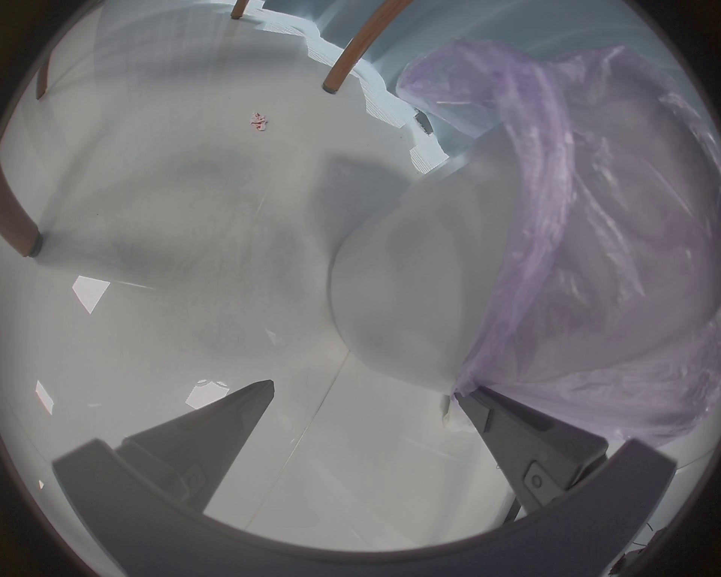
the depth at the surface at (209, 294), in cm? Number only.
12.7
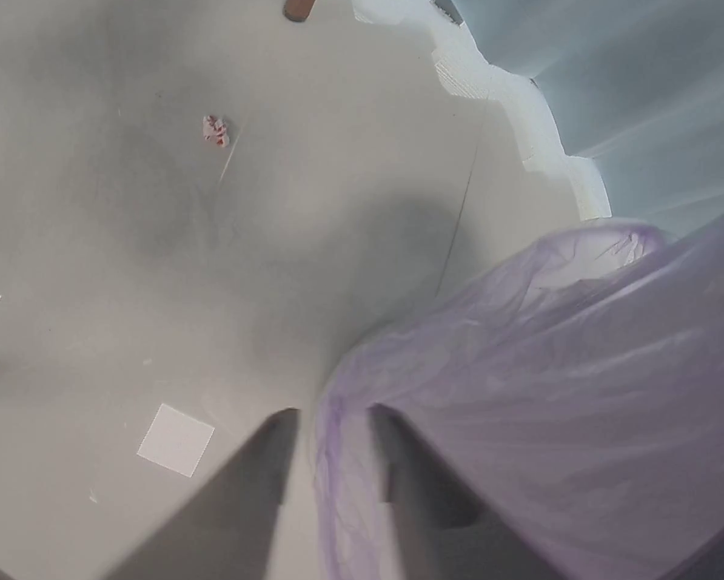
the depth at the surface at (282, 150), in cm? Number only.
23.5
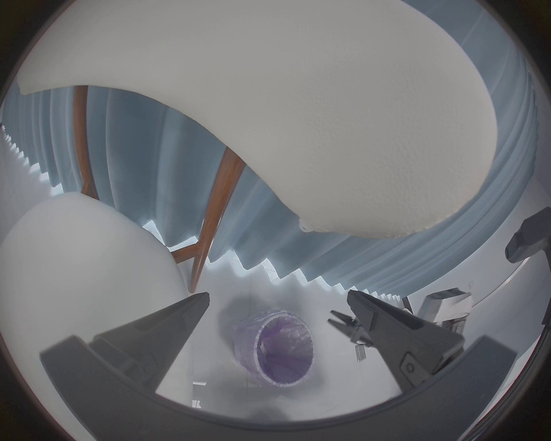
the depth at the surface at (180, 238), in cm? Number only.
56.9
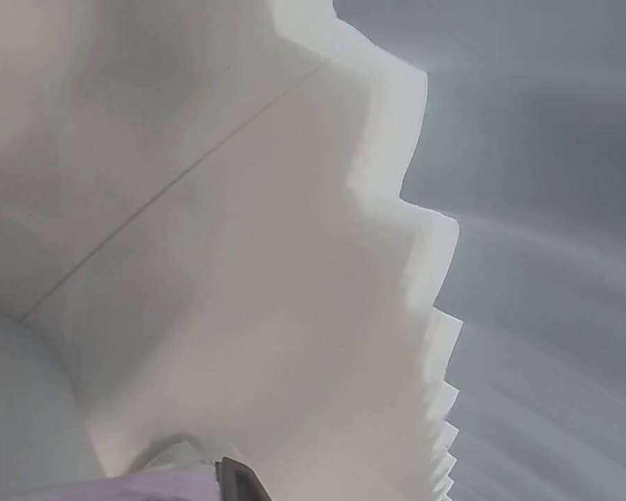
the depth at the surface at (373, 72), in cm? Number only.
39.2
